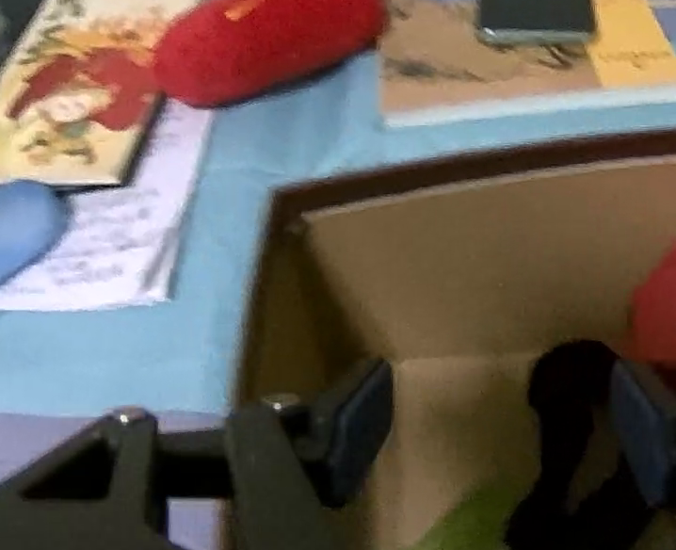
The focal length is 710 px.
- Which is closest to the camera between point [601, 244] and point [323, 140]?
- point [601, 244]
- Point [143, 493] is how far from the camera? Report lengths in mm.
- 81 mm
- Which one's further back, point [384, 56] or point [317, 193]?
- point [384, 56]
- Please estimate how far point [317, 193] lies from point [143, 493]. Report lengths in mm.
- 139 mm
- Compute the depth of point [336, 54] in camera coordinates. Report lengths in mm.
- 407 mm
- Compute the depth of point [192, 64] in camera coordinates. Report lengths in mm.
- 391 mm
